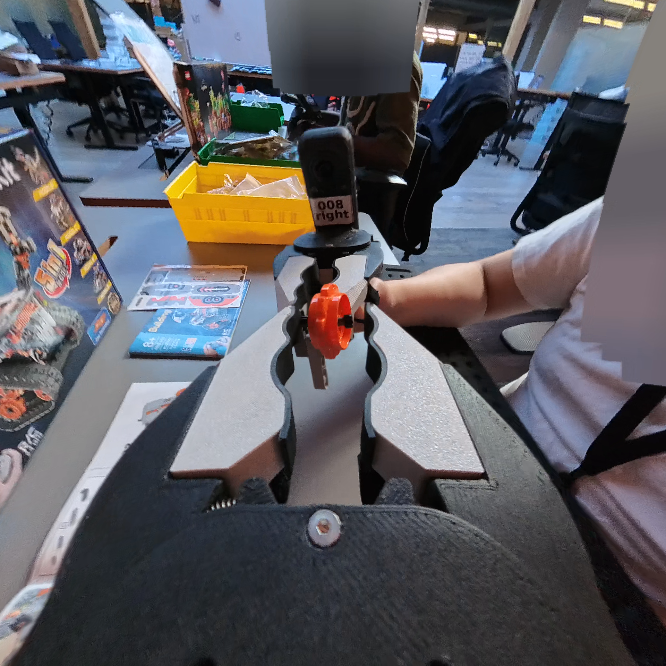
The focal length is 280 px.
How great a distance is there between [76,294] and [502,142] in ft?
19.60

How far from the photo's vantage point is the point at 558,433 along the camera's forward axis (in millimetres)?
317

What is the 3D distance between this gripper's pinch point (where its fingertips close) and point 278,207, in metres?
0.47

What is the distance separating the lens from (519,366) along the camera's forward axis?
137.7 centimetres

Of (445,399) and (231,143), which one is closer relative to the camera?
(445,399)

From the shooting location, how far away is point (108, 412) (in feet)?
1.02

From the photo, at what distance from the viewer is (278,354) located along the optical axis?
3.89 inches

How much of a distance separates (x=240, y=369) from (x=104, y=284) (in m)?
0.42

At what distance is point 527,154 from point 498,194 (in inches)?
67.85

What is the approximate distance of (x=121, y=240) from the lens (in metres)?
0.57

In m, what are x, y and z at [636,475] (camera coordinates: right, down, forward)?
(0.272, 0.128, 0.251)

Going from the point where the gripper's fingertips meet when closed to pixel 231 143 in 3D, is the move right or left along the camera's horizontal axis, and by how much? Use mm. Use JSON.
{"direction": "left", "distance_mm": 268}

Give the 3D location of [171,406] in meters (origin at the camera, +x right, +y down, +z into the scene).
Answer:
(-0.046, 0.021, 0.080)

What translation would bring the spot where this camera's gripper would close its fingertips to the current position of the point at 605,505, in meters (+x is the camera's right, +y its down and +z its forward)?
(0.263, 0.181, 0.116)

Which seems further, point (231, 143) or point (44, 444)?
point (231, 143)

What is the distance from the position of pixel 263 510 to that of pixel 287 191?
0.67m

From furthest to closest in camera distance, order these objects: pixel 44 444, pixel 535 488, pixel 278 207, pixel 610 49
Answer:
pixel 610 49, pixel 278 207, pixel 44 444, pixel 535 488

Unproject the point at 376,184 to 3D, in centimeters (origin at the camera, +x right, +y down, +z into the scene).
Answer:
(15.3, -51.8, 97.4)

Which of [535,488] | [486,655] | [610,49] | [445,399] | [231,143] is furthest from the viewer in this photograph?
[610,49]

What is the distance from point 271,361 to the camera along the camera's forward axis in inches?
3.77

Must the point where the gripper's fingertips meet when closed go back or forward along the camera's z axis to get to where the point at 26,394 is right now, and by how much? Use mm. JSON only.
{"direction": "forward", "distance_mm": 114}

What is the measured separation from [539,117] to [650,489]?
6.02 meters

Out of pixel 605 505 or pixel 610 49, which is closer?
pixel 605 505

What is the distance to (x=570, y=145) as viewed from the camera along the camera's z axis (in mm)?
1387

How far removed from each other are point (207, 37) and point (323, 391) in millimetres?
4070

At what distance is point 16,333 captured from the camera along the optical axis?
10.13 inches

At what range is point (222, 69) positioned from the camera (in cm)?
108.5
